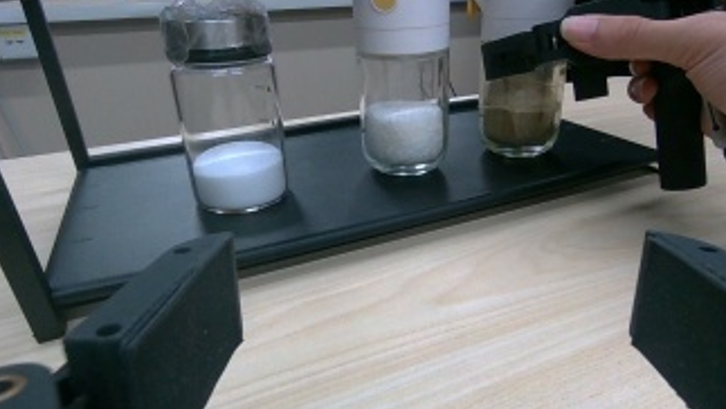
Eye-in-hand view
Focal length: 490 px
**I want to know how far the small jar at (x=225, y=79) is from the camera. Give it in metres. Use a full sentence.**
Measured from the camera, the small jar at (x=225, y=79) is 0.252 metres away.

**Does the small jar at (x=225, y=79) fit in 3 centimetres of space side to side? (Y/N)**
N

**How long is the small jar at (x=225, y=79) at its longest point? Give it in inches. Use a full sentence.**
The span of the small jar at (x=225, y=79) along its longest direction is 4.1 inches.

